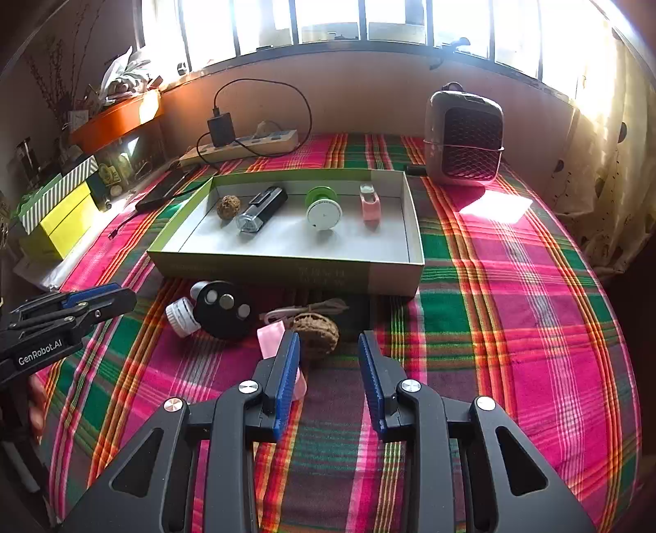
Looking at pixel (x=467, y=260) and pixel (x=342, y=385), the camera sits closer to pixel (x=342, y=385).
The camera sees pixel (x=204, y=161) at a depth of 43.4 cm.
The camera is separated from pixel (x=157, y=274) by 22.6 cm.
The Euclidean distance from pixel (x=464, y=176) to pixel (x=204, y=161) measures 46.9 cm.
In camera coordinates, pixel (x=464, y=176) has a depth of 28.2 cm.
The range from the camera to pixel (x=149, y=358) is 16.0 cm.
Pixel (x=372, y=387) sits 8.3 cm from the camera.
